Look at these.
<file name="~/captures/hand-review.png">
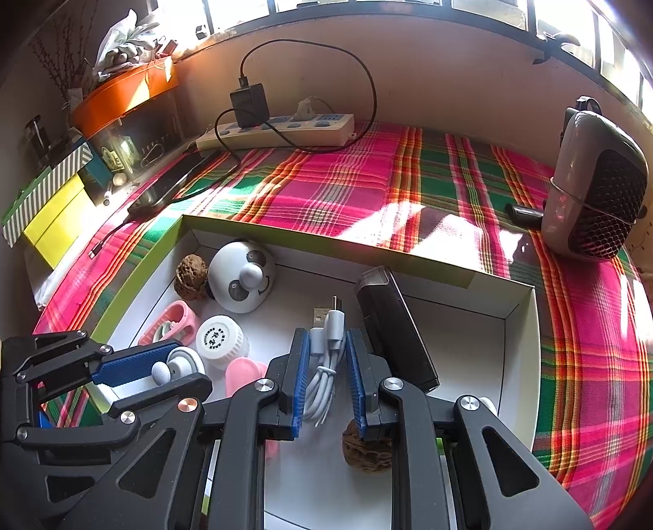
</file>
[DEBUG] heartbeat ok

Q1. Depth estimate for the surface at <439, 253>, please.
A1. 166 mm

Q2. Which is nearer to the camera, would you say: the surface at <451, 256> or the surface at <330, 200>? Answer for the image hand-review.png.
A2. the surface at <451, 256>

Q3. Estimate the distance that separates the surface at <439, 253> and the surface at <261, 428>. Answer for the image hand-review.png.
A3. 156 mm

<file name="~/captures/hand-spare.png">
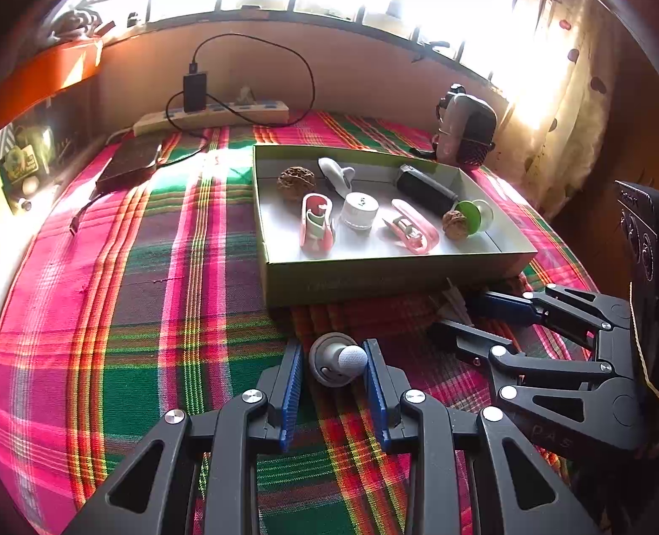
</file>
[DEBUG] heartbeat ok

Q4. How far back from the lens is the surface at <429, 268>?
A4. 151 mm

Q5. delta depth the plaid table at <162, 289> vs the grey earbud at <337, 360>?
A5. 33 mm

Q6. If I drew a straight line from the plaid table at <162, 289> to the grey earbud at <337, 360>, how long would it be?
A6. 113 mm

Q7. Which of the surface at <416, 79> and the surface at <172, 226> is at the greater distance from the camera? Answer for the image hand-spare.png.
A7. the surface at <416, 79>

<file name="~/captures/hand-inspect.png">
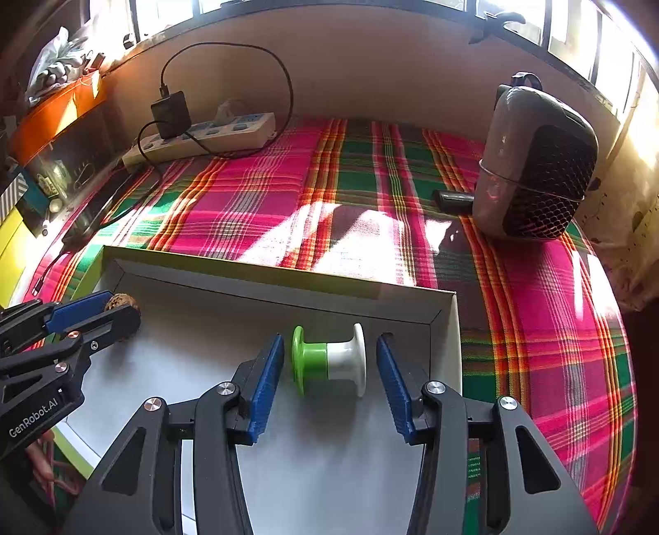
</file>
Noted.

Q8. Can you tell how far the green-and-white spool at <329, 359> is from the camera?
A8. 104 mm

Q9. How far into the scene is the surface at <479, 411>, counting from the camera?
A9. 65 mm

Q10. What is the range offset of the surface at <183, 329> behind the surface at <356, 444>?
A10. 35 mm

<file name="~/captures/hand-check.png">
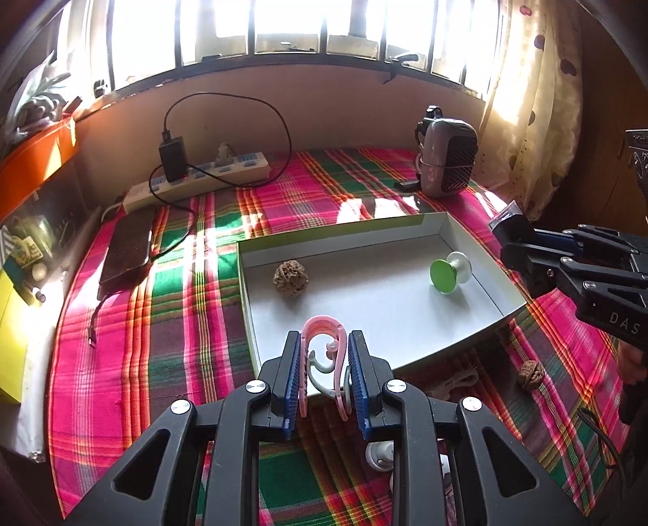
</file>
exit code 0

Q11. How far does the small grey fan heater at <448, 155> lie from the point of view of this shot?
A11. 303 mm

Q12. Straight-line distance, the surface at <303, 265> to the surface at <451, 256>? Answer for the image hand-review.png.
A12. 104 mm

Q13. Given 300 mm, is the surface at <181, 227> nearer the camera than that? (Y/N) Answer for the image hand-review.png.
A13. Y

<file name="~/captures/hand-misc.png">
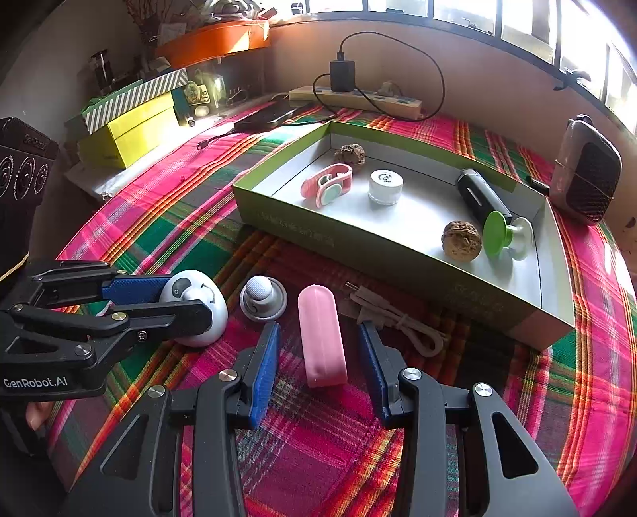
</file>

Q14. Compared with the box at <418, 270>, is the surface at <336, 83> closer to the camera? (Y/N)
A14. N

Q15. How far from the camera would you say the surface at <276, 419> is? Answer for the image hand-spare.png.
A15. 69 mm

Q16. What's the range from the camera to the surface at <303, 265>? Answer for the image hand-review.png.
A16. 159 mm

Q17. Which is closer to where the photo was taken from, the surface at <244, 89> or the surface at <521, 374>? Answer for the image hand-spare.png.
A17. the surface at <521, 374>

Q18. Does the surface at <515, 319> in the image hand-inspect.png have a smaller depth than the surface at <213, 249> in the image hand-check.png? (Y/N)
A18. Y

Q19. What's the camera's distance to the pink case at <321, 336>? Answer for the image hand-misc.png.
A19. 104 mm

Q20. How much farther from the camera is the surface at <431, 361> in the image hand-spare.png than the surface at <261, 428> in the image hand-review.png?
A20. 72 mm

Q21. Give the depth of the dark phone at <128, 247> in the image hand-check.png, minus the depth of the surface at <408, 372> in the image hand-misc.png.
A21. 163 mm

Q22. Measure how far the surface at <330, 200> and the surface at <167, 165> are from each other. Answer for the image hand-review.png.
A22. 369 mm

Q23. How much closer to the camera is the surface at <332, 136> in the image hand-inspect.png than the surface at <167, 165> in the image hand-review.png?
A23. 79 mm

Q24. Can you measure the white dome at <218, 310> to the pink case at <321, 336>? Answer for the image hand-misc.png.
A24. 59 mm

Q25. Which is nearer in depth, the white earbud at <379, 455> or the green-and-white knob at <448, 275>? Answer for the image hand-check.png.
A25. the white earbud

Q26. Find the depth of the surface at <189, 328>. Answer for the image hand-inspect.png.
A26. 138 mm

